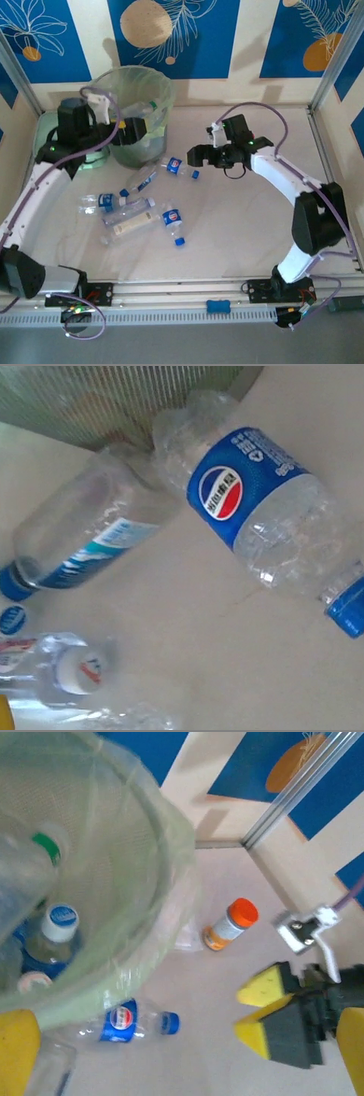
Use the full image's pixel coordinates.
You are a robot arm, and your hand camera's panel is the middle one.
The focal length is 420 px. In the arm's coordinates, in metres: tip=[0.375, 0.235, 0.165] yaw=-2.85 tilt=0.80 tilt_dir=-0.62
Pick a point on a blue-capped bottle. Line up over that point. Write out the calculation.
Blue-capped bottle: pixel (277, 511)
Going straight down, the gripper lands at: (362, 664)
Gap right in the picture ~ -0.023 m
Gap up in the picture ~ 0.073 m
Picture right, in the arm's axes = (cos(yaw), sin(yaw)) = (cos(-2.85), sin(-2.85)) = (-0.958, -0.287)
Picture up, in the arm's axes = (-sin(yaw), cos(yaw)) = (0.287, -0.958)
Move = gap right * picture right + gap up * picture up = -0.023 * (-0.958, -0.287) + 0.073 * (0.287, -0.958) = (0.043, -0.063) m
Target = tip + move = (0.375, 0.235) + (0.043, -0.063) = (0.418, 0.172) m
Length of the move = sqrt(0.043**2 + (-0.063)**2) = 0.076 m
Lined up before moving (within 0.02 m)? 0.076 >= 0.02, so no
